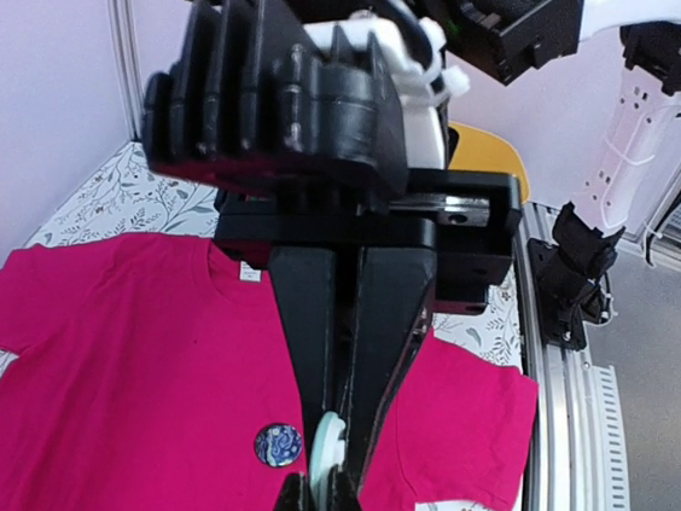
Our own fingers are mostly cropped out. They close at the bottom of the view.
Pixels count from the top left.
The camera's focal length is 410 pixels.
Query: How far does the hand need to go straight ahead to be even with the shirt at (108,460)? (Unit: cm) Reply in plain English.
Result: Approximately 16.3 cm.
Query: Should the TCP slide left or right to align with the shirt? Reply in plain English.
Result: Going by the photo, left.
